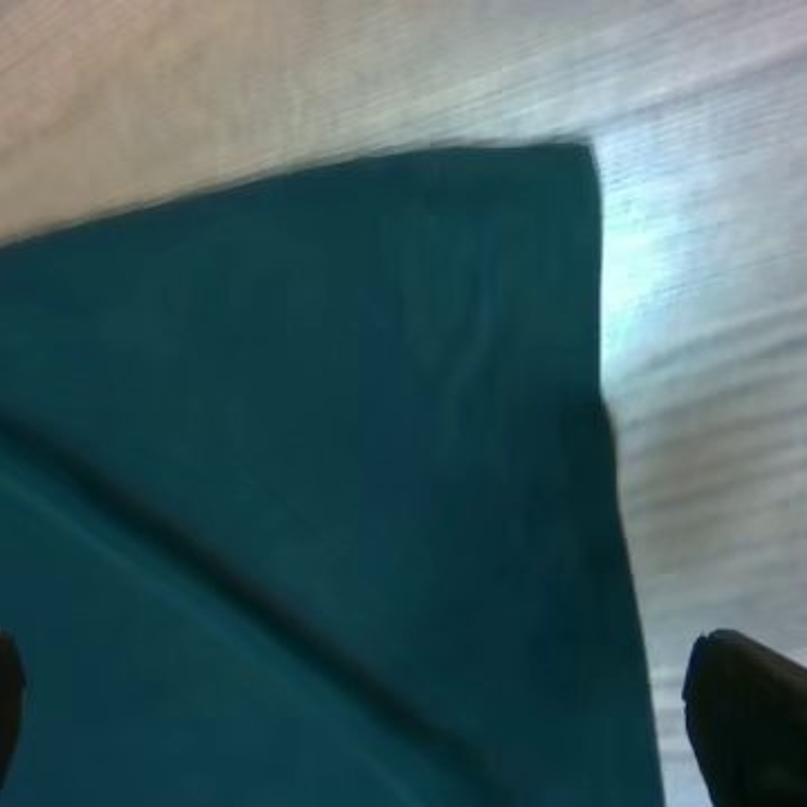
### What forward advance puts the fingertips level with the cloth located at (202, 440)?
22.1 centimeters

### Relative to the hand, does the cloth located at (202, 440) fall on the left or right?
left

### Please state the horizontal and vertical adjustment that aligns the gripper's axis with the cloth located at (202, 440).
left by 6.9 centimeters and down by 8.3 centimeters

